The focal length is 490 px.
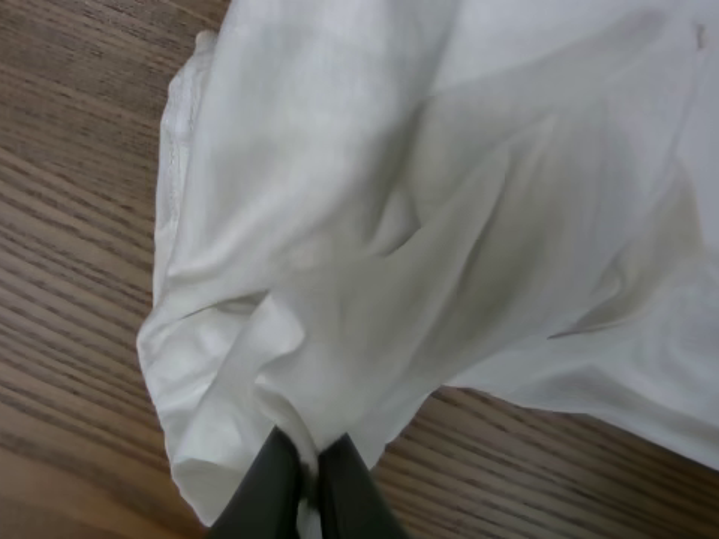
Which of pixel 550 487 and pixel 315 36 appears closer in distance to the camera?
pixel 315 36

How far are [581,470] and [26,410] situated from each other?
9.31 inches

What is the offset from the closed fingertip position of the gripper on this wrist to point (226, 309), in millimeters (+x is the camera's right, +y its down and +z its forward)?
(-31, -22, 52)

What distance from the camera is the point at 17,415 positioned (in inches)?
7.27

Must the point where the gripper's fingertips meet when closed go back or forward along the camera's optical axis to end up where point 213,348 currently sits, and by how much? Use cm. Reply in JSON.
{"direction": "forward", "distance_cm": 5.2}

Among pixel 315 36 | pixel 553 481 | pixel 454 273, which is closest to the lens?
pixel 315 36

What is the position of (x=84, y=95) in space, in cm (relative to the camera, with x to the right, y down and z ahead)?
(-8.8, -5.6, 14.8)

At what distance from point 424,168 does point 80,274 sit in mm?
127

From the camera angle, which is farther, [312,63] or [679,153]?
[679,153]

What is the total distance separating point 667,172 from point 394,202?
0.091m

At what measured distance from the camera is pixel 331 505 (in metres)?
0.063

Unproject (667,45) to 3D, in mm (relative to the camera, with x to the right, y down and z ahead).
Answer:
(93, -68, 156)

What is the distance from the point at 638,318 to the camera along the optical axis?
0.590 ft

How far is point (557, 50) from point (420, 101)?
0.145ft

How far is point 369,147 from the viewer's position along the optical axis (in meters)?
0.142

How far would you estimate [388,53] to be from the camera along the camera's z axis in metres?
0.139

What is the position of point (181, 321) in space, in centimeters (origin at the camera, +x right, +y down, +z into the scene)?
(-5.6, 1.6, 15.0)

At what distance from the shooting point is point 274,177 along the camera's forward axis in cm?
13.9

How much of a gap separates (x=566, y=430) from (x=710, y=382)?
5.4cm

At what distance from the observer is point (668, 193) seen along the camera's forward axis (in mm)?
169

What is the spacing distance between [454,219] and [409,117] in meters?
0.034

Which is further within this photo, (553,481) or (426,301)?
(553,481)

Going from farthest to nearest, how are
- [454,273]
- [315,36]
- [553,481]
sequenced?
[553,481] → [454,273] → [315,36]

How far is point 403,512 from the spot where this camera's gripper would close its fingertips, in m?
0.149

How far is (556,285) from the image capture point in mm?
167

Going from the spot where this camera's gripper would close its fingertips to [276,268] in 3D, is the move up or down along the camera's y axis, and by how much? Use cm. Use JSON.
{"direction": "up", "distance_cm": 3.4}

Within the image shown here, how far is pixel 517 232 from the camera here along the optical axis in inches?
6.38
